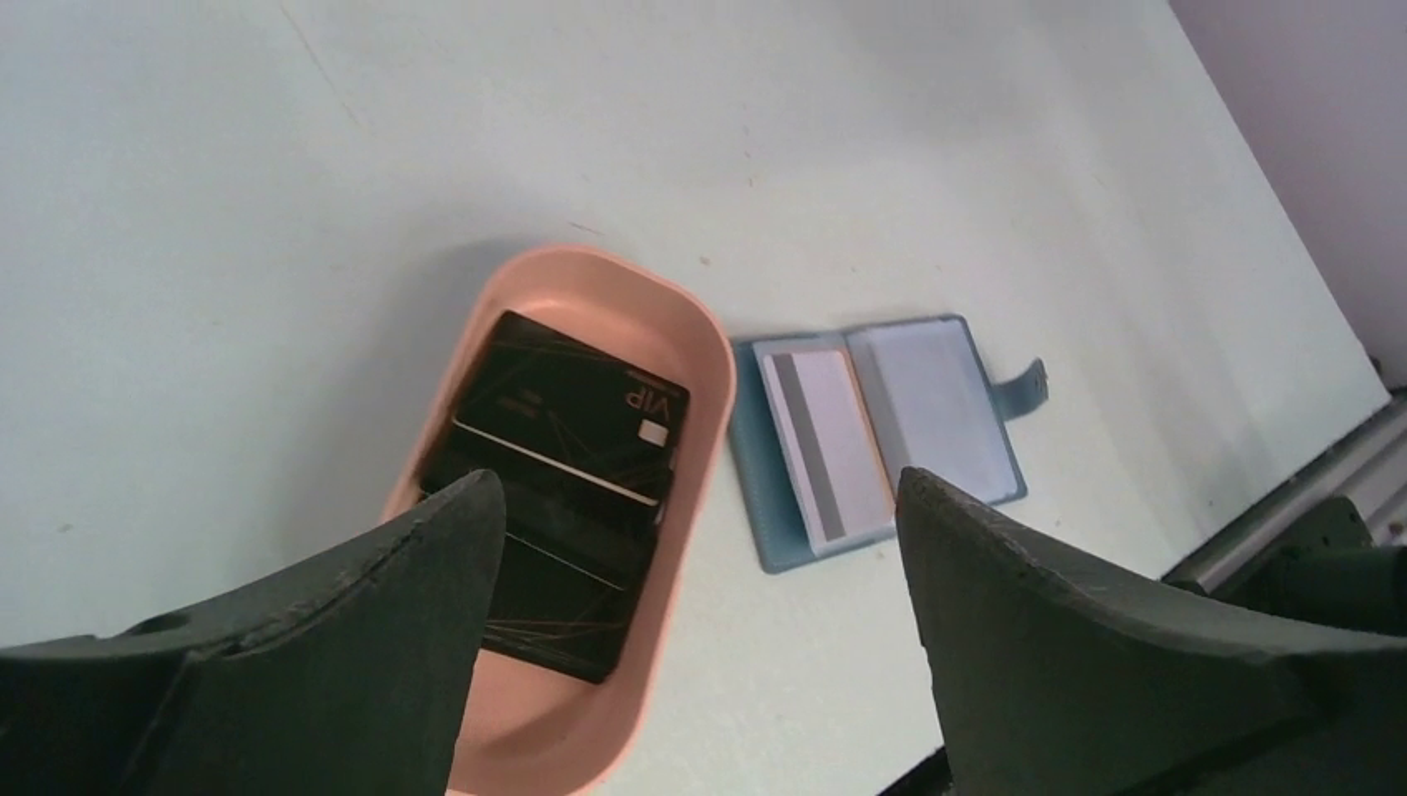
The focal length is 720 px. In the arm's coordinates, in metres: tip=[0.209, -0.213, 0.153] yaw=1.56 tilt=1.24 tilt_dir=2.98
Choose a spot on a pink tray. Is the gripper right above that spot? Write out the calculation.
Pink tray: pixel (550, 725)
Where the gripper would land: (566, 556)
Offset right in the image ≈ 0.000 m
Offset up in the image ≈ -0.059 m
Image right, in the arm's axes = (cos(yaw), sin(yaw)) = (cos(1.56), sin(1.56)) = (0.011, 1.000)
Image up, in the arm's axes = (-sin(yaw), cos(yaw)) = (-1.000, 0.011)
Move = offset right × image right + offset up × image up = 0.000 × (0.011, 1.000) + (-0.059) × (-1.000, 0.011) = (0.059, -0.001) m
New position = tip + move = (0.209, -0.213) + (0.059, -0.001) = (0.268, -0.214) m
Distance to move = √(0.059² + (-0.001)²) = 0.059 m
Lined up (within 0.02 m)? 0.059 ≥ 0.02, so no
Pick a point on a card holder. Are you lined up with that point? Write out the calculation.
Card holder: pixel (871, 402)
Where the gripper would land: (566, 556)
Offset right in the image ≈ 0.146 m
Offset up in the image ≈ 0.081 m
Image right, in the arm's axes = (cos(yaw), sin(yaw)) = (cos(1.56), sin(1.56)) = (0.011, 1.000)
Image up, in the arm's axes = (-sin(yaw), cos(yaw)) = (-1.000, 0.011)
Move = offset right × image right + offset up × image up = 0.146 × (0.011, 1.000) + 0.081 × (-1.000, 0.011) = (-0.079, 0.147) m
New position = tip + move = (0.209, -0.213) + (-0.079, 0.147) = (0.130, -0.066) m
Distance to move = √((-0.079)² + 0.147²) = 0.167 m
Lined up (within 0.02 m)? 0.167 ≥ 0.02, so no
